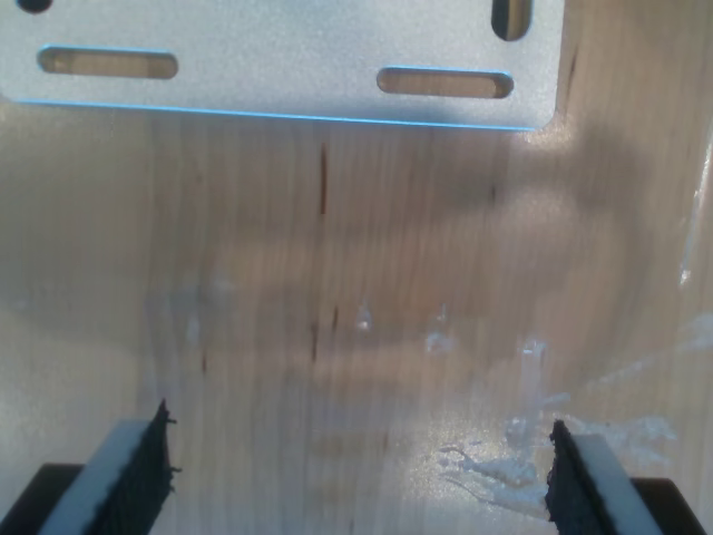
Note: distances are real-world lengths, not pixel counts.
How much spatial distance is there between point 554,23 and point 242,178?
80 millimetres

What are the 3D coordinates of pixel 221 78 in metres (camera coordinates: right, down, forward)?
(-0.033, -0.043, 0.155)

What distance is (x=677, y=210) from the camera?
17.0cm

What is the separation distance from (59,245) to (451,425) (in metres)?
0.108

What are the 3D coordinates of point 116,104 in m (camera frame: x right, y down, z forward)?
(-0.056, -0.037, 0.155)

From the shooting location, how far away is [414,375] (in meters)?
0.175

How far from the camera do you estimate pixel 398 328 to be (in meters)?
0.172

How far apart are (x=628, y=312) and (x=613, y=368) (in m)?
0.015

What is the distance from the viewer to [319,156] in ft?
0.535

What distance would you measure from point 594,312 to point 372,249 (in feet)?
0.194

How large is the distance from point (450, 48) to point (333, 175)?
0.130 ft

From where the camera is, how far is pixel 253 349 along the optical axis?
172 millimetres

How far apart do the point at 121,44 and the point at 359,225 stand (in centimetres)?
6.8

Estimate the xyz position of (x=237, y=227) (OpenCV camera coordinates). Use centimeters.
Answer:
(-3.1, -0.9, 16.6)

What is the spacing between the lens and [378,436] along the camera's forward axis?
0.178 m

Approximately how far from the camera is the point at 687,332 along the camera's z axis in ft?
0.578

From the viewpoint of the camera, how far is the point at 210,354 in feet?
0.564

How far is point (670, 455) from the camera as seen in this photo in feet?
0.598
